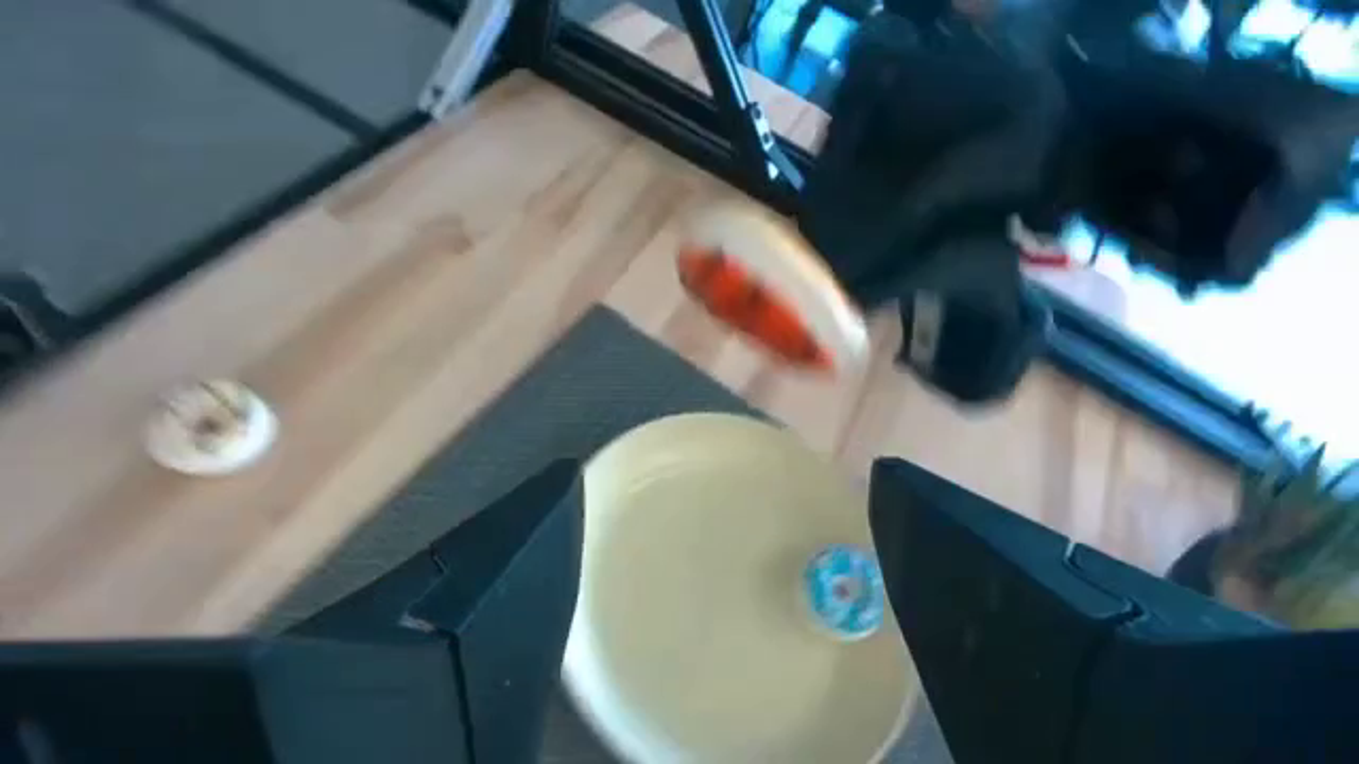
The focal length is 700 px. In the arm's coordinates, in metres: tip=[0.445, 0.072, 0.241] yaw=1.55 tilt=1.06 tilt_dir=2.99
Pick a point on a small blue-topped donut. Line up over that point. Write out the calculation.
Small blue-topped donut: pixel (844, 588)
Where the gripper would land: below the picture
Offset right in the picture: about 0.139 m
Offset up in the picture: about 0.095 m
Picture right, in the arm's axes = (cos(yaw), sin(yaw)) = (cos(1.55), sin(1.55)) = (0.021, 1.000)
Picture up, in the arm's axes = (-sin(yaw), cos(yaw)) = (-1.000, 0.021)
Move = offset right * picture right + offset up * picture up = 0.139 * (0.021, 1.000) + 0.095 * (-1.000, 0.021) = (-0.092, 0.141) m
New position = tip + move = (0.445, 0.072) + (-0.092, 0.141) = (0.353, 0.213) m
Distance to move = sqrt((-0.092)^2 + 0.141^2) = 0.168 m
Already lined up (within 0.02 m)? 0.168 >= 0.02, so no
